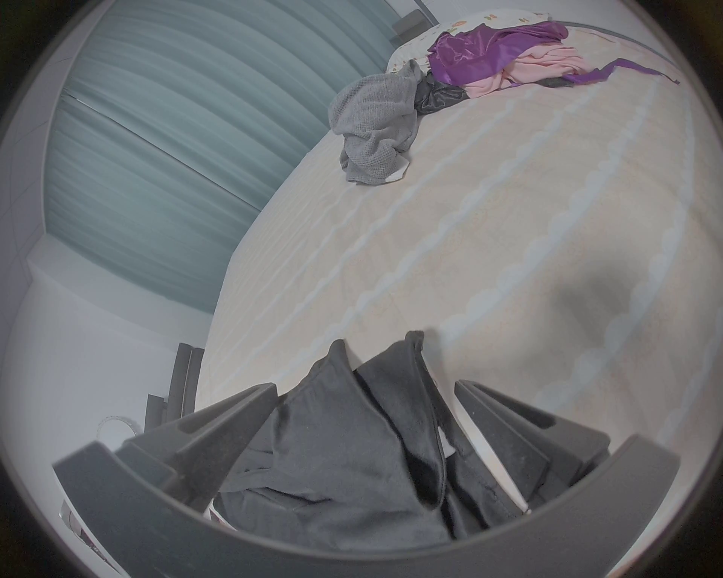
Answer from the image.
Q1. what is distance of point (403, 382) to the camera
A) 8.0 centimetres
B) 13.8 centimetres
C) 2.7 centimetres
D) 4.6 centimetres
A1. B

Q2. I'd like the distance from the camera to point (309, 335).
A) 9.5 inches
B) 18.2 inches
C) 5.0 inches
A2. A

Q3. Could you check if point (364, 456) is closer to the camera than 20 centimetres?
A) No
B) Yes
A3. B

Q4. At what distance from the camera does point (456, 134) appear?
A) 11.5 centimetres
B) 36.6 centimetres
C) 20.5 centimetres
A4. C

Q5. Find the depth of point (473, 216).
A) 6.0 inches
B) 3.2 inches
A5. A

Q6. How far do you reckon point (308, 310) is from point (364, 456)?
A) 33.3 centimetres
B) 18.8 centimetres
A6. B

